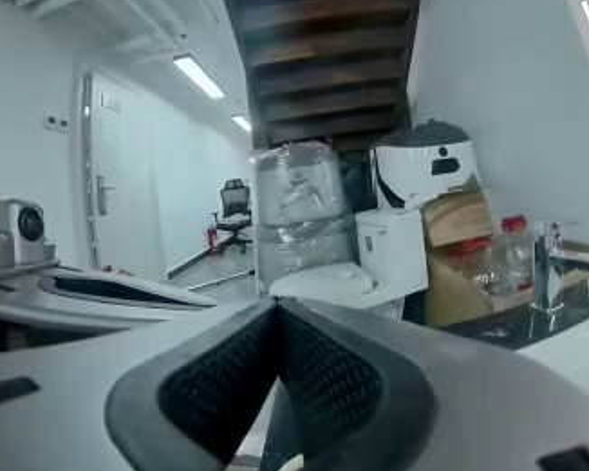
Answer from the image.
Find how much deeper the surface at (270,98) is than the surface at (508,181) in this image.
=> approximately 0.94 meters
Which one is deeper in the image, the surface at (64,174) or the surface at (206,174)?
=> the surface at (206,174)
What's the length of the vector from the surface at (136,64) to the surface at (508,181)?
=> approximately 3.33 meters
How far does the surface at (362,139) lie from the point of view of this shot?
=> approximately 2.53 meters
